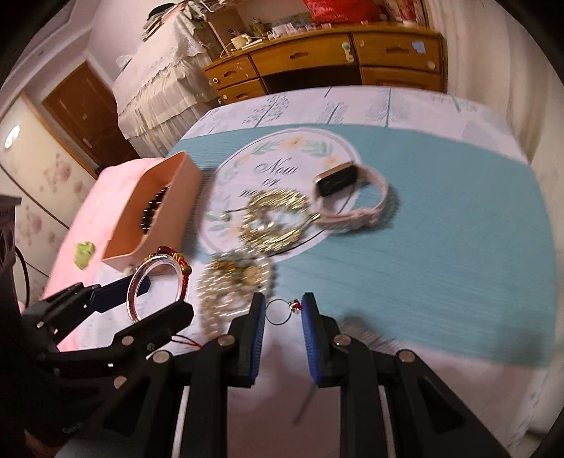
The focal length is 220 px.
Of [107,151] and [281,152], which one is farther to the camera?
[107,151]

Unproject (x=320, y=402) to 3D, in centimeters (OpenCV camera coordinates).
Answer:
(2.6, 11.0, 11.8)

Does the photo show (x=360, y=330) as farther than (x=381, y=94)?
No

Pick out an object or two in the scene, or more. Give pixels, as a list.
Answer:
- thin ring (282, 310)

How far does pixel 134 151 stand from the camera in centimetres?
257.8

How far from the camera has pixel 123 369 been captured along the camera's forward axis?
6.4cm

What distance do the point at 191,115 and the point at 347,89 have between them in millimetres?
1220

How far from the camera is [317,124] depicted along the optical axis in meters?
0.27

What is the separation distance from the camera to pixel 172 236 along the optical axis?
22.9 cm

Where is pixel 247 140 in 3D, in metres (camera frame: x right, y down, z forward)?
(-0.054, -0.158, 0.306)

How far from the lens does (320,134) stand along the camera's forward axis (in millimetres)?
250

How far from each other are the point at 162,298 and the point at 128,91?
7.154 feet

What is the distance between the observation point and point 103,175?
1.35 meters

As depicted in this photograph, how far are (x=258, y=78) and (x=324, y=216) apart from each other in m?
1.07

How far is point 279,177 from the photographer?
0.24m

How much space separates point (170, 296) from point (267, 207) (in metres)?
0.14

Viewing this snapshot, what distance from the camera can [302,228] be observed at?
0.626ft

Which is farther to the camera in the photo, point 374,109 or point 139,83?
point 139,83
